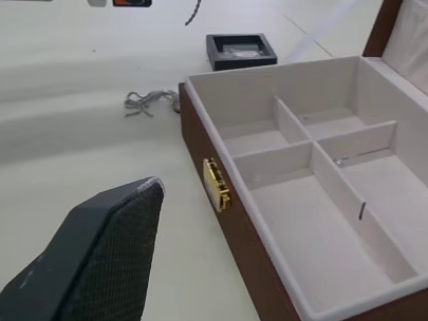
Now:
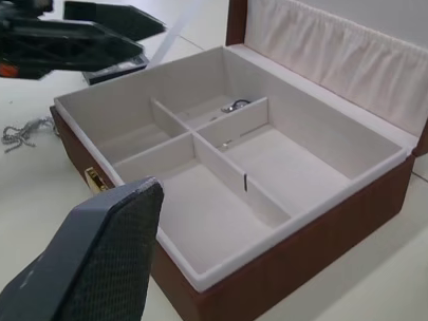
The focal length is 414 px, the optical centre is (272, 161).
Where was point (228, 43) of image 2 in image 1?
[365, 54]
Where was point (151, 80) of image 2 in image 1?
[278, 77]
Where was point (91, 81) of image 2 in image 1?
[217, 65]
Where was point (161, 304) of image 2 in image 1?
[248, 316]
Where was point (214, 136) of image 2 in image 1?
[332, 150]
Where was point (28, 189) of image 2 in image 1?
[139, 158]
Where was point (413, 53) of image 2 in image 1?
out of view
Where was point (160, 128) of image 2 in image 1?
[277, 126]
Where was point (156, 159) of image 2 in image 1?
[271, 161]
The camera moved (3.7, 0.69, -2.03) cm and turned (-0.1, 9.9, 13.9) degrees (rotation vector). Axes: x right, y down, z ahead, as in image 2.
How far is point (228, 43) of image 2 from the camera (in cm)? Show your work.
In image 1: (365, 54)
Lens distortion: small
Without the rotation = (365, 54) rotated by (0.1, -9.9, -13.9) degrees = (265, 45)
Disparity in x = 265 - 228 = 37 px
Pixels from centre = 265 - 272 = -7 px
Depth = (focal length × move right - pixels from centre × move ahead) / disparity = (414 × 3.7 - (-7) × (-2.03)) / 37 = (1531.8 - 14.21) / 37 = 1517.59 / 37 = 41.0 cm
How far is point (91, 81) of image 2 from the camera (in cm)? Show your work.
In image 1: (217, 65)
Lens distortion: small
Without the rotation = (217, 65) rotated by (0.1, -9.9, -13.9) degrees = (119, 86)
Disparity in x = 119 - 91 = 28 px
Pixels from centre = 119 - 272 = -153 px
Depth = (focal length × move right - pixels from centre × move ahead) / disparity = (414 × 3.7 - (-153) × (-2.03)) / 28 = (1531.8 - 310.59) / 28 = 1221.21 / 28 = 43.6 cm
